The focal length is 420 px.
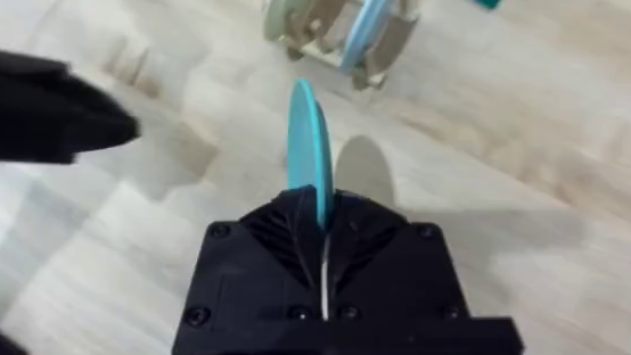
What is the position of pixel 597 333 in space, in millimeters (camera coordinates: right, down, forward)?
(239, 133, 352)

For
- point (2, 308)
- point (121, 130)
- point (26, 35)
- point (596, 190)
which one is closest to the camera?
point (121, 130)

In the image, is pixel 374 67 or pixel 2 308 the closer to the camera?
pixel 374 67

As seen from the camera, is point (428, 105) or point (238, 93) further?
point (238, 93)

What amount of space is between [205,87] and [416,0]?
0.753 ft

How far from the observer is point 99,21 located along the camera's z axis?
46.4 cm

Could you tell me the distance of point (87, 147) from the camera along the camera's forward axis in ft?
0.893

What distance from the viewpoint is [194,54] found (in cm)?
44.0

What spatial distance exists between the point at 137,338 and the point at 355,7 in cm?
39.4

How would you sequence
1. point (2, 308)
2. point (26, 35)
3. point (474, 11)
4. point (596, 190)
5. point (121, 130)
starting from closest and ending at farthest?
point (121, 130) < point (596, 190) < point (474, 11) < point (2, 308) < point (26, 35)

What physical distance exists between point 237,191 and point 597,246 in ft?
1.083

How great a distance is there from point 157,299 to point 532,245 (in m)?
0.358

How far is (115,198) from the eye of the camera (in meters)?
0.438

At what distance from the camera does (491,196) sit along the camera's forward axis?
377 mm

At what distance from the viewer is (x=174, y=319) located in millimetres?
414

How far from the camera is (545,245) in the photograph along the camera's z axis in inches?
14.39

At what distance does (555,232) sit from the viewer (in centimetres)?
36.5

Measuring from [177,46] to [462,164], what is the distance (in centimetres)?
31.8

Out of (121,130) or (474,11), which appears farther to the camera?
(474,11)

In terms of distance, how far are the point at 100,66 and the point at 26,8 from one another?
0.412 feet

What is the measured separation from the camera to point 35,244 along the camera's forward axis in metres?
0.448

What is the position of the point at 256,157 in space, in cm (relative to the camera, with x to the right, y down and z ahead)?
(-5.9, -2.0, 41.7)

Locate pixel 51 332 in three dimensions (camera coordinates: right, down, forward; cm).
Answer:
(-27.0, 16.0, 43.3)
